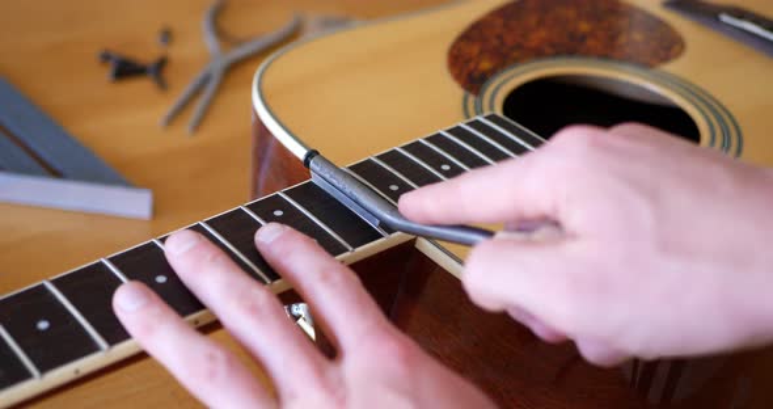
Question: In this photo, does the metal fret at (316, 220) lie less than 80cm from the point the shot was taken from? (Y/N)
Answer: Y

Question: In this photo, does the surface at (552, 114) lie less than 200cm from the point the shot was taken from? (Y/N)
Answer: Y

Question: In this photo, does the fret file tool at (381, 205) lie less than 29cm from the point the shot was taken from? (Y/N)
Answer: N

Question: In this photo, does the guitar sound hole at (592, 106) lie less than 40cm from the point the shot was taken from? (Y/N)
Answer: N

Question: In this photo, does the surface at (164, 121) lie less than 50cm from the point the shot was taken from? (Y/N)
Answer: N

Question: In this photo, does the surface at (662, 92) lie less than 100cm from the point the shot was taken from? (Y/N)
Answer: Y

